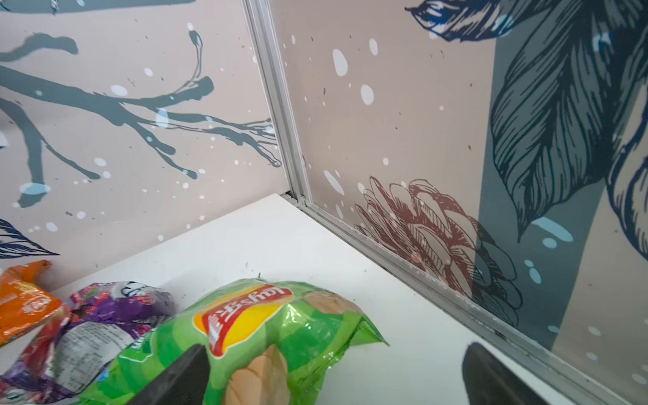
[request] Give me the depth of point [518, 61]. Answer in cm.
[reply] 18.5 cm
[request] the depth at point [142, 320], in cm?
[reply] 26.3 cm
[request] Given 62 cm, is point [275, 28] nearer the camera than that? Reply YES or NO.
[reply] YES
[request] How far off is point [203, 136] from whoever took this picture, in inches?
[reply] 20.1 in
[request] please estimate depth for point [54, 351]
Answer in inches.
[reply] 9.1 in
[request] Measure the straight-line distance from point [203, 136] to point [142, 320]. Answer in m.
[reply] 0.341 m
